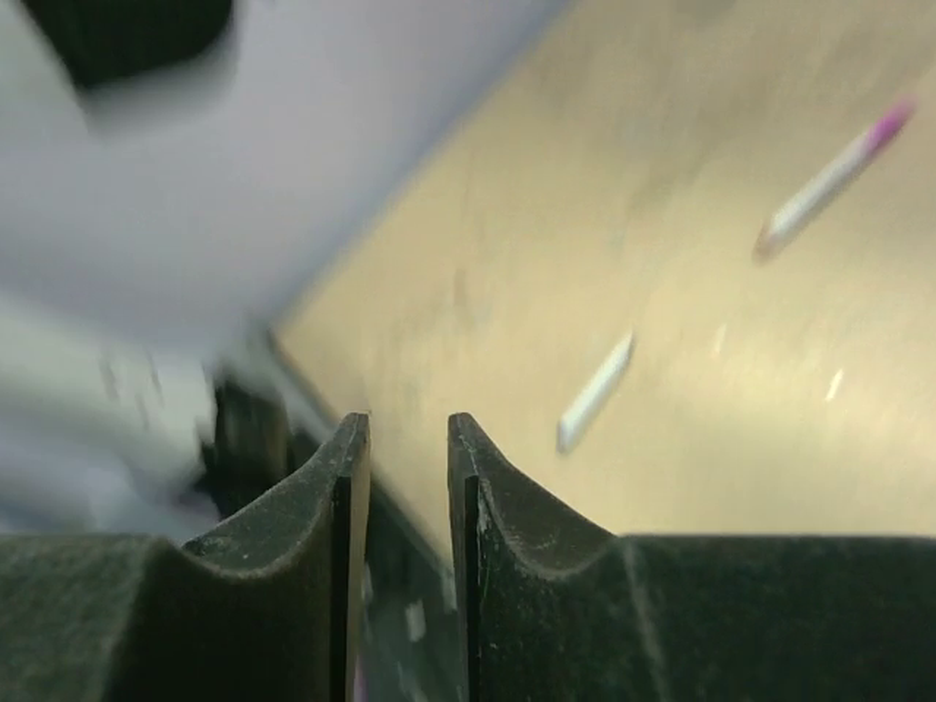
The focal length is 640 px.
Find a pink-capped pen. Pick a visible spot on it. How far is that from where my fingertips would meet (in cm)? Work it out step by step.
Where the fingertips would meet: at (409, 427), depth ~ 15.0 cm
Pink-capped pen: at (784, 225), depth ~ 41.5 cm
Forward = object depth - fingertip depth = 41.5 - 15.0 = 26.5 cm
Right of the fingertips ~ 24.6 cm
Down from the fingertips ~ -10.5 cm
Total distance = sqrt(forward**2 + right**2 + down**2) = sqrt(26.5**2 + 24.6**2 + (-10.5)**2) = 37.7 cm
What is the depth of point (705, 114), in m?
0.51
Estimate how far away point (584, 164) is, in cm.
56.4
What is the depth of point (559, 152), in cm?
59.1
